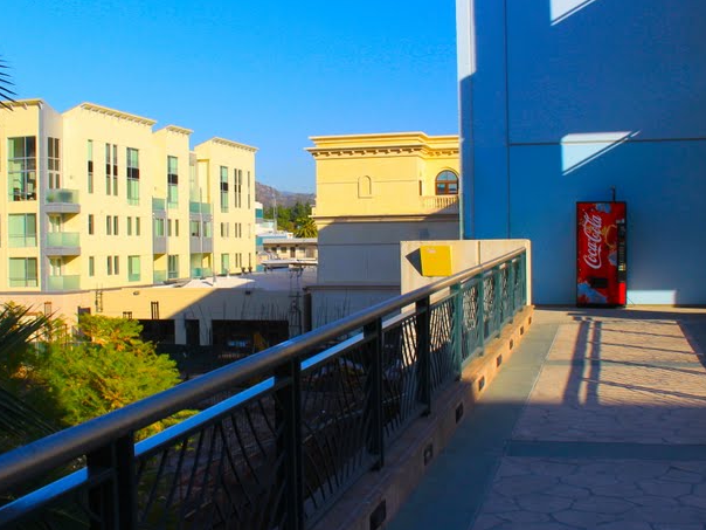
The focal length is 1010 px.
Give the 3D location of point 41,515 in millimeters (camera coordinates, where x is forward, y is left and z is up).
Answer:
(2320, 734, -590)

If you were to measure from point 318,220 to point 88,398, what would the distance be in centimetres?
2760

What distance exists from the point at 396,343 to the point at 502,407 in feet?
8.85

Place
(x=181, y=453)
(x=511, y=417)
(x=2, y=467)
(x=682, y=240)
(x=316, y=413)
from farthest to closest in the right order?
(x=682, y=240)
(x=511, y=417)
(x=316, y=413)
(x=181, y=453)
(x=2, y=467)

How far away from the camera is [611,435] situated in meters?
7.57

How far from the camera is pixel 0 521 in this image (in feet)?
6.73

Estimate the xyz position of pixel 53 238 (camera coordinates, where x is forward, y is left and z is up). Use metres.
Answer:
(52.63, 15.86, 1.43)

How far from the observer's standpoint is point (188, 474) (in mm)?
3355

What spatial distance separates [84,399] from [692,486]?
1124cm

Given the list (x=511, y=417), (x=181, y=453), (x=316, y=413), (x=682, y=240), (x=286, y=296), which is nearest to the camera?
(x=181, y=453)

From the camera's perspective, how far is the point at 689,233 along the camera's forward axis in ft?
60.0

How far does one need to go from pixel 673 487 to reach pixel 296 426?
3.10 m

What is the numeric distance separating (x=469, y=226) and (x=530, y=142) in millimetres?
1932

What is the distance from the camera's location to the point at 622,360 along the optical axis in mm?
11251

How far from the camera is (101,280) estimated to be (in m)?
56.0

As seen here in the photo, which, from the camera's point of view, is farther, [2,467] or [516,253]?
[516,253]

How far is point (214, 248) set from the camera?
73.3m

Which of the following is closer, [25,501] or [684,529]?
[25,501]

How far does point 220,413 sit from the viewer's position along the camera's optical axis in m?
3.25

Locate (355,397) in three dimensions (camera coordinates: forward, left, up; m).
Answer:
(5.21, -0.01, -0.69)

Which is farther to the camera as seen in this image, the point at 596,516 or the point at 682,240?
the point at 682,240

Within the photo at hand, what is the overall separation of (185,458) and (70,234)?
2052 inches

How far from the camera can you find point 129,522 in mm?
2567
